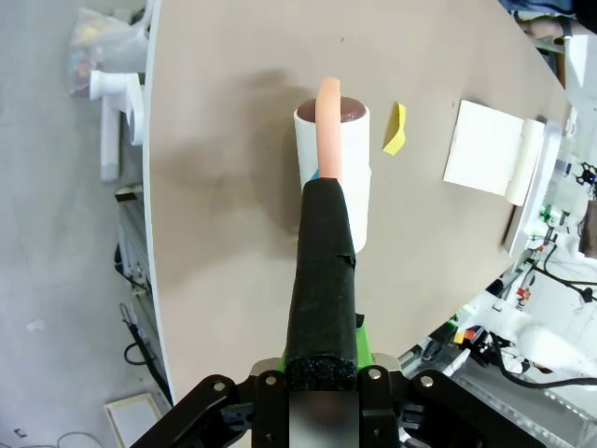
When point (32, 206) and point (378, 253) are compared by distance to the camera, the closer is point (378, 253).
Out of point (155, 75) and point (116, 35), closest to the camera is point (155, 75).
The actual distance between point (155, 75) and point (116, 35) is close to 656 millimetres.
In camera coordinates, point (83, 392) has a depth of 1078 millimetres.
Behind point (11, 202), at a greater camera distance, sits point (109, 278), by 297 millimetres.
